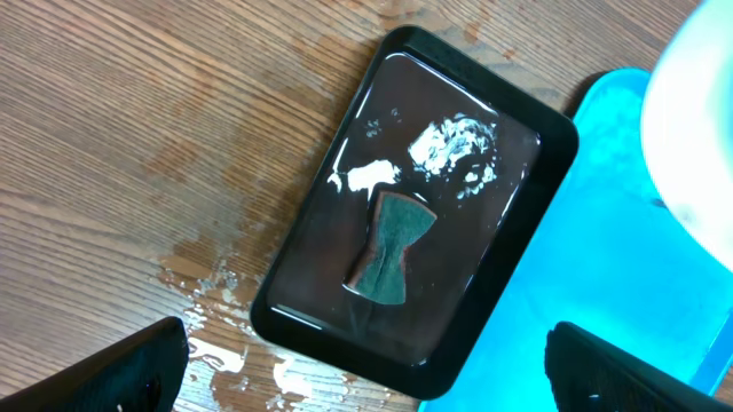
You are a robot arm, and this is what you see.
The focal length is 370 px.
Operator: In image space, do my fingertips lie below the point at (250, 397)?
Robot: No.
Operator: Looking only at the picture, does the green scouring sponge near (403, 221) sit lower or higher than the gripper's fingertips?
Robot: In the picture, the green scouring sponge near (403, 221) appears higher than the gripper's fingertips.
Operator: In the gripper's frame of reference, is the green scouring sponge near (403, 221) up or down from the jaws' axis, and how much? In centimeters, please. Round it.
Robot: It's 7 centimeters down.
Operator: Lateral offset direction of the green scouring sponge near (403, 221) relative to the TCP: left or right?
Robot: The answer is right.
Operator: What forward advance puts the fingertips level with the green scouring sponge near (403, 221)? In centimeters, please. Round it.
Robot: It's 20 centimeters.
